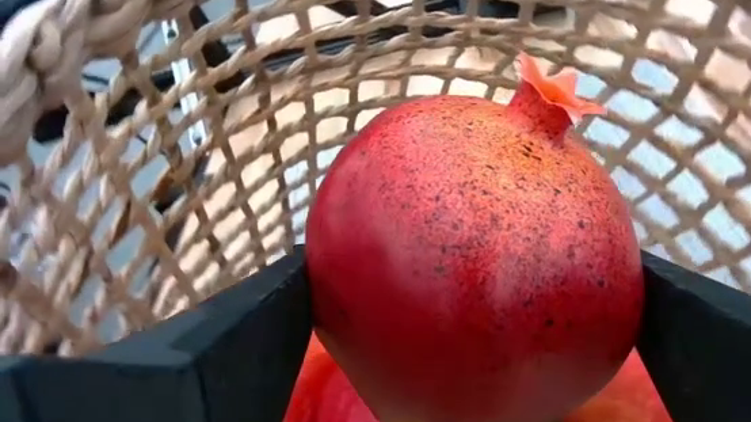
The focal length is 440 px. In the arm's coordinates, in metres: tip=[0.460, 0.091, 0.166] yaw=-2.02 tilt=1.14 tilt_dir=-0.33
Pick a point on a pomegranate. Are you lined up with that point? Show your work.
Pomegranate: pixel (475, 266)
Where the gripper would land if lowered vertically: (474, 261)
Gap right in the picture ≈ 0.003 m
Gap up in the picture ≈ -0.021 m
Picture right, in the arm's axes = (cos(yaw), sin(yaw)) = (cos(-2.02), sin(-2.02)) = (-0.434, -0.901)
Picture up, in the arm's axes = (-sin(yaw), cos(yaw)) = (0.901, -0.434)
Move = gap right * picture right + gap up * picture up = 0.003 * (-0.434, -0.901) + (-0.021) * (0.901, -0.434) = (-0.020, 0.006) m
New position = tip + move = (0.460, 0.091) + (-0.020, 0.006) = (0.440, 0.097) m
Length of the move = sqrt((-0.020)^2 + 0.006^2) = 0.021 m
Lined up (within 0.02 m)? 0.021 >= 0.02, so no
